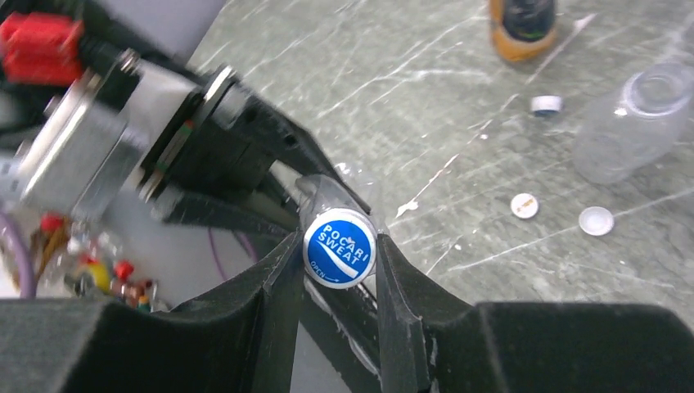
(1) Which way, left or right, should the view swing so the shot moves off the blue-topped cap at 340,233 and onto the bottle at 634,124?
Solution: right
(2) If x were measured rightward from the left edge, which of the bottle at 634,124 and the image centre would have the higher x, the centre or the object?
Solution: the object
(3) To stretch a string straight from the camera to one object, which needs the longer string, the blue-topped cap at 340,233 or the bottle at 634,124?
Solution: the bottle
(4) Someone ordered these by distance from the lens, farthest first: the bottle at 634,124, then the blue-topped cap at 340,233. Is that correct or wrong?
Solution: correct
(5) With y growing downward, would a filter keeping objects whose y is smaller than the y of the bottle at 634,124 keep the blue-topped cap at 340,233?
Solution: no
